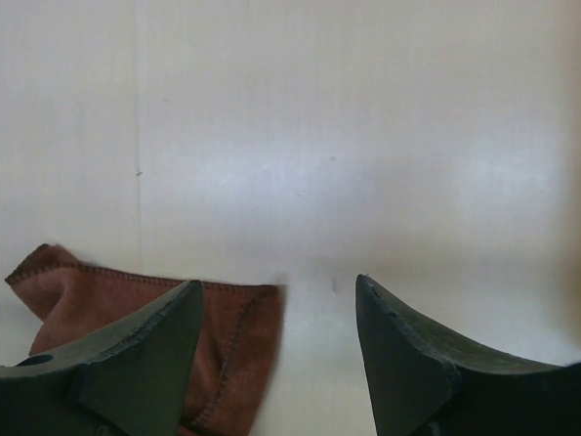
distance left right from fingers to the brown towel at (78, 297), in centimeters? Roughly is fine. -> left 15 cm
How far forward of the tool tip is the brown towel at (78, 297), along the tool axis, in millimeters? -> 62 mm
